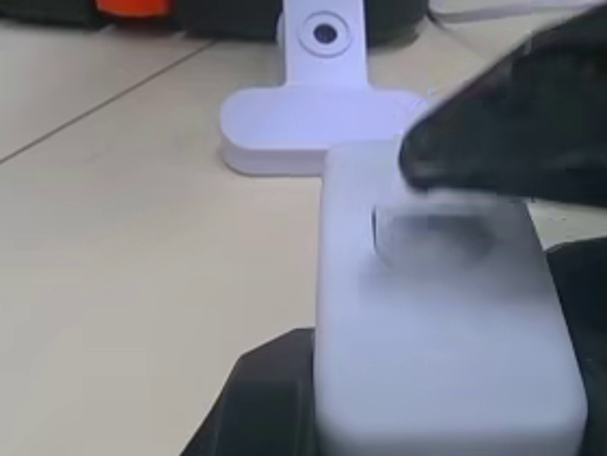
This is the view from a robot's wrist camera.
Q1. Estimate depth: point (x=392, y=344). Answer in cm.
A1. Somewhere near 7.9 cm.

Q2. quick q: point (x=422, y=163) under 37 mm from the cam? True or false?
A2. False

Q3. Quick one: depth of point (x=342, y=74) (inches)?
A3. Around 12.0 in.

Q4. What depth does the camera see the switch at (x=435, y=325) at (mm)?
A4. Estimated at 80 mm.

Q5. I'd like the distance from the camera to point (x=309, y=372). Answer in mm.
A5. Depth: 81 mm.

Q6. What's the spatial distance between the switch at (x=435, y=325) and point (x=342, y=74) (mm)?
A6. Approximately 234 mm.

